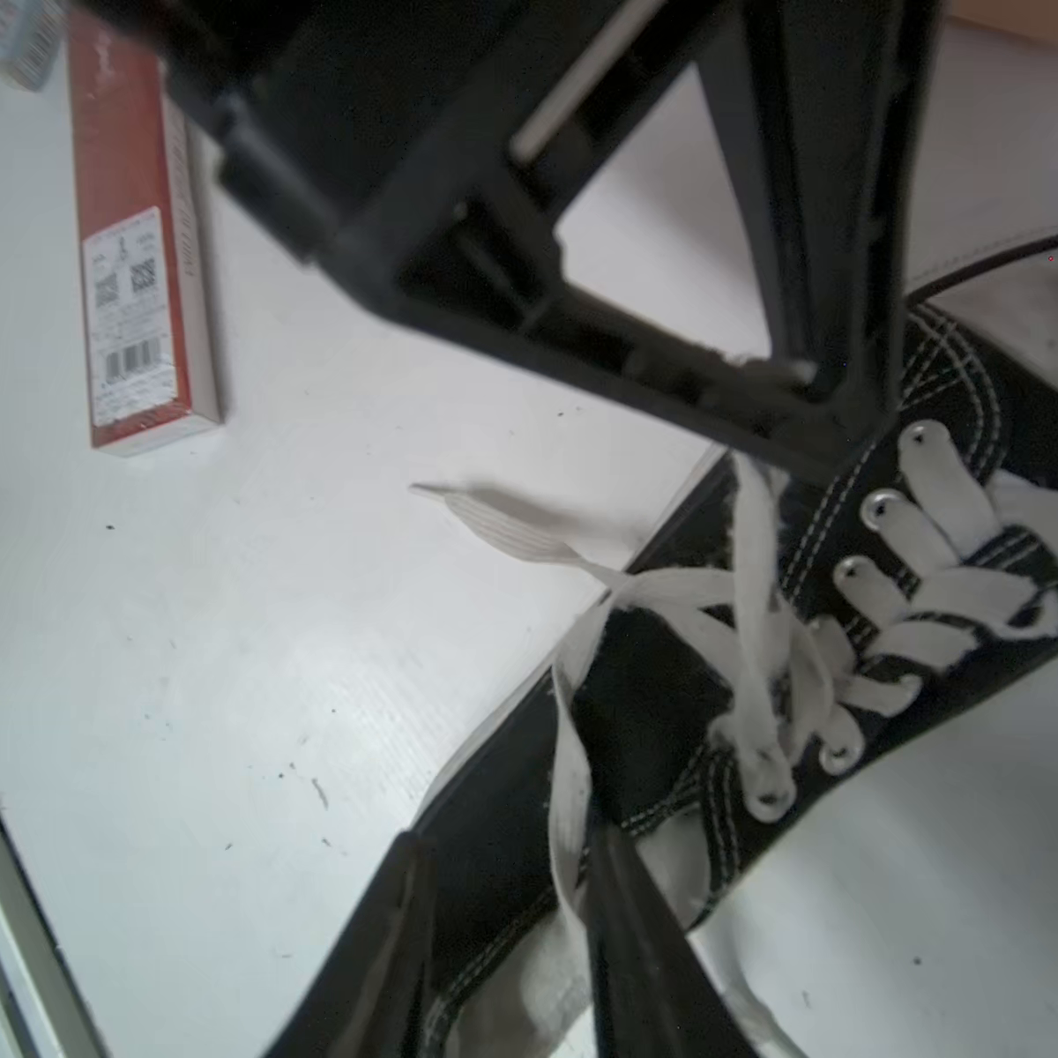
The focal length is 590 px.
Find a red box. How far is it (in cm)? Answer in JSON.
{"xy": [144, 277], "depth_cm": 22.7}
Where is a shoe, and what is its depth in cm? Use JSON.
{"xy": [808, 622], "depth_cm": 14.2}
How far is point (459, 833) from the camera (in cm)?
15.8
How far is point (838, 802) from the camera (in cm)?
16.3
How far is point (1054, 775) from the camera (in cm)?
15.1
